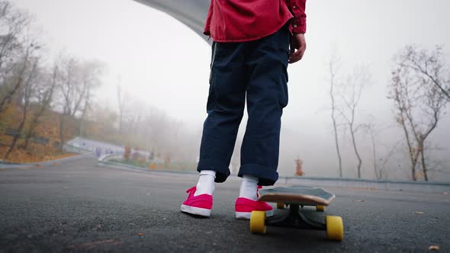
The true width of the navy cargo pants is 312mm.
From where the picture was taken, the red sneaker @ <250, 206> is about 1128mm away.
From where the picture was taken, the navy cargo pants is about 1177mm away.
